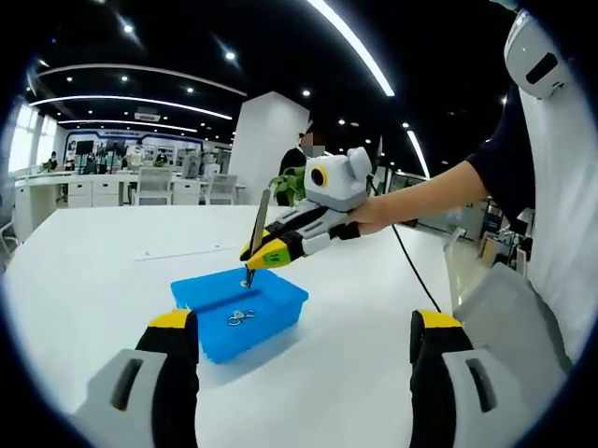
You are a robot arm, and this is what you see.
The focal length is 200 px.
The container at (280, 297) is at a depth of 31 centimetres.
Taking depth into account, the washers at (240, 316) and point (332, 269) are 31 centimetres apart.
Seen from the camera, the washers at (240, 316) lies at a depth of 26 centimetres.
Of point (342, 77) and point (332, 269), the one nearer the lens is point (332, 269).
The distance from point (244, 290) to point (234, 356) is 14 centimetres.
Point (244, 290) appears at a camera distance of 32 centimetres.
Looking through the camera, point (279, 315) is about 24 centimetres away.
